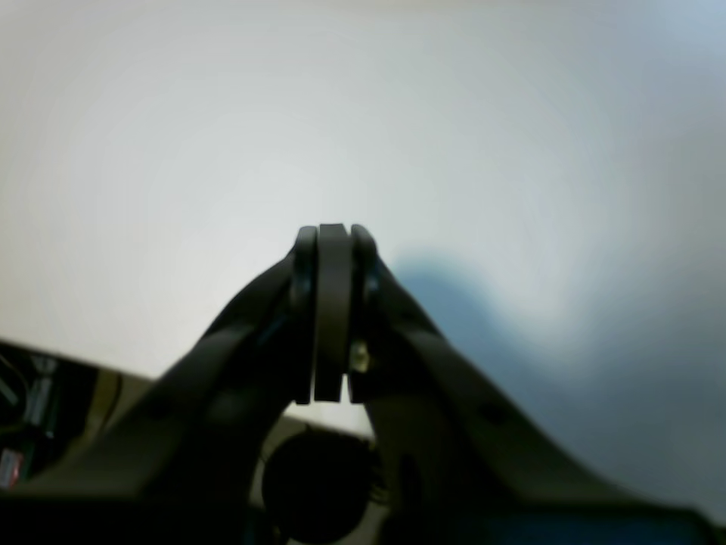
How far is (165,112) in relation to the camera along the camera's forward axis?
18.0 cm

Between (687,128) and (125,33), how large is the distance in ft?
0.779

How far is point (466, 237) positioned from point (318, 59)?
0.098 meters

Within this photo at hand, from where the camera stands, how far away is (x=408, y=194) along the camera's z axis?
0.159 m

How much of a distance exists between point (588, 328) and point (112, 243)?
0.193m

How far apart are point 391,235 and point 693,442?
0.118 meters

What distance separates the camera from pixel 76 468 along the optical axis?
50 millimetres

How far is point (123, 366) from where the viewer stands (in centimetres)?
16.9

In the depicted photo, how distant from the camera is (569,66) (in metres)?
0.156

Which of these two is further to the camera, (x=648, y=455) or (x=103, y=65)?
(x=103, y=65)

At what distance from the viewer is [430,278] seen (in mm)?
154

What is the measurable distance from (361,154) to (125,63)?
12.5 centimetres

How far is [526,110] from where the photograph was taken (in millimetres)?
156

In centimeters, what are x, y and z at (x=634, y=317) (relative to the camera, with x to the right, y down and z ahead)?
(8.9, 1.5, 14.2)

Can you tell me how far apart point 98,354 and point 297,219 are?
0.349 ft

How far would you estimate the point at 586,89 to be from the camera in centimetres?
15.4

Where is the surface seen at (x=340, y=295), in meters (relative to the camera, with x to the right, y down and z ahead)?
(-0.005, 0.005, 0.094)

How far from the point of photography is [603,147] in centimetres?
15.0

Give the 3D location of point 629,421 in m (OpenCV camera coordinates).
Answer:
(0.086, 0.048, 0.138)
